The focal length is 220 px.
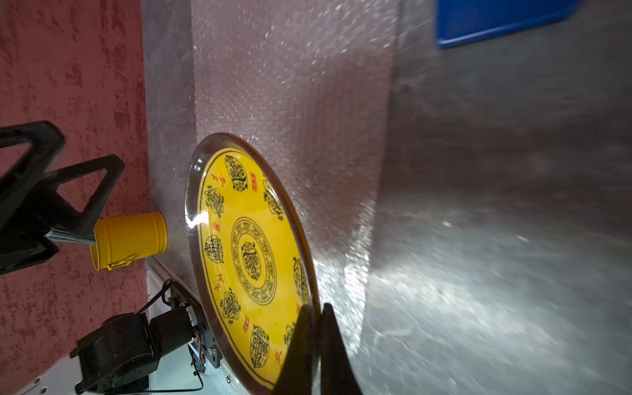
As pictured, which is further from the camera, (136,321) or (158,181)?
(158,181)

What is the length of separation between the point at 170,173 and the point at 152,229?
0.126 meters

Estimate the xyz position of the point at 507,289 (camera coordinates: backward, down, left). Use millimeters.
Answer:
(-132, 53, -117)

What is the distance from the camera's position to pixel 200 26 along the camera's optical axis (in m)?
0.339

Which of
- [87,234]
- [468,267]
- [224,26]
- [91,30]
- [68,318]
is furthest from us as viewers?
[68,318]

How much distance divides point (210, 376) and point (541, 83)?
558 millimetres

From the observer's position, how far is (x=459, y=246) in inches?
5.78

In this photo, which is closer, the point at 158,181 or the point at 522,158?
the point at 522,158

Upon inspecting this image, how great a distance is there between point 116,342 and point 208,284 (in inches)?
10.32

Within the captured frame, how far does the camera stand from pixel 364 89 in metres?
0.180

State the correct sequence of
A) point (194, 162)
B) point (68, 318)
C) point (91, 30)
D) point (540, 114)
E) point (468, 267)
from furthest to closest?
point (68, 318)
point (91, 30)
point (194, 162)
point (468, 267)
point (540, 114)

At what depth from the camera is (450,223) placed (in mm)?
150

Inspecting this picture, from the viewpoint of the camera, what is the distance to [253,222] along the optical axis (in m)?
0.149

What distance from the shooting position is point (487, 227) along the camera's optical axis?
5.37 inches

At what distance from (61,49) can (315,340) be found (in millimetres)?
705

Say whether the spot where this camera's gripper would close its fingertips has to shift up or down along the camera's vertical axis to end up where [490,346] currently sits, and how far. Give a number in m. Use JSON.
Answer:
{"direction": "down", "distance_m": 0.039}

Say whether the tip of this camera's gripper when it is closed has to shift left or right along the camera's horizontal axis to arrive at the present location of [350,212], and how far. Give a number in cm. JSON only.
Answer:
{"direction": "right", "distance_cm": 3.4}

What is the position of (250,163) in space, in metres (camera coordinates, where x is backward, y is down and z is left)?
(-0.134, -0.018, 0.037)

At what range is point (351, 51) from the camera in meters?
0.184

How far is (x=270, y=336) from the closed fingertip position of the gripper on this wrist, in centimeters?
7.1

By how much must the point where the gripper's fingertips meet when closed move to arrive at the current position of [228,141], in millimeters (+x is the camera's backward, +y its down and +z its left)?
(-40, -81, 52)

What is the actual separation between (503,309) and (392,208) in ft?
0.284

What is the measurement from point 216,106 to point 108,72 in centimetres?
39.7

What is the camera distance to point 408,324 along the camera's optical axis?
6.82 inches

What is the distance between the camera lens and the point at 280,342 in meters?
0.140

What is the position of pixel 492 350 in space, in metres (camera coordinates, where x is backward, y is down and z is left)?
(-0.140, 0.092, -0.114)

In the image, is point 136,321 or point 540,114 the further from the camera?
point 136,321
